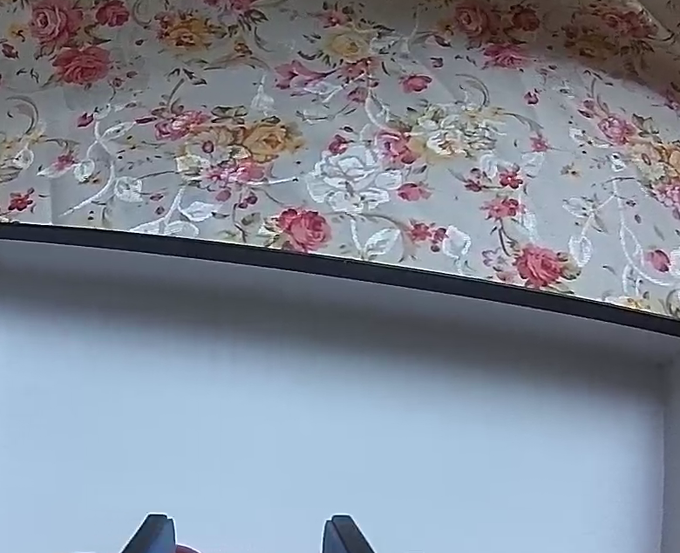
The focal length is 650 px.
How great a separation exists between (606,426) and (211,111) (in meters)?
0.25

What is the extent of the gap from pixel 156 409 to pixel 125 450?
0.82 inches

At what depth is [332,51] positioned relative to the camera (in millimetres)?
359

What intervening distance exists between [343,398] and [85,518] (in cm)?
11.5

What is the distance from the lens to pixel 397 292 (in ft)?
0.83

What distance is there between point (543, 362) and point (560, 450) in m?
0.04

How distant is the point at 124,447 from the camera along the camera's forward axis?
243 millimetres

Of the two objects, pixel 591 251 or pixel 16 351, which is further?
pixel 591 251

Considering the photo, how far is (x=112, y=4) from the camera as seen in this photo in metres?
0.32

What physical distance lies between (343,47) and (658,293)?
21.5 centimetres

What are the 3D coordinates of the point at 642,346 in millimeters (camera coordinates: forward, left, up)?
(258, -131, -26)

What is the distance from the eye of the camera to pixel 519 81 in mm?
360

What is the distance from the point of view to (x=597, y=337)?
10.23 inches

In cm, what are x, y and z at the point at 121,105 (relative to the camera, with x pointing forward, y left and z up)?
(33.8, 11.7, 9.8)

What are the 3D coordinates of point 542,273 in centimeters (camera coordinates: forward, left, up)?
(30.0, -9.6, 0.4)

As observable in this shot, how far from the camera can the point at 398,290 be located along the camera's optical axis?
0.25 m

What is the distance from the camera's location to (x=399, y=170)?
12.70 inches

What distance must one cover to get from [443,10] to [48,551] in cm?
35.6

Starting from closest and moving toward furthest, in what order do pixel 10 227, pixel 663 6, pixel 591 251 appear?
pixel 10 227, pixel 591 251, pixel 663 6

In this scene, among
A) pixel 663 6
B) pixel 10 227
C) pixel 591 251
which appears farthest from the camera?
pixel 663 6

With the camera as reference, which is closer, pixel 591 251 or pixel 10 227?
pixel 10 227

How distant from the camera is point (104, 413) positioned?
0.25 m

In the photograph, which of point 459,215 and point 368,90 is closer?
point 459,215
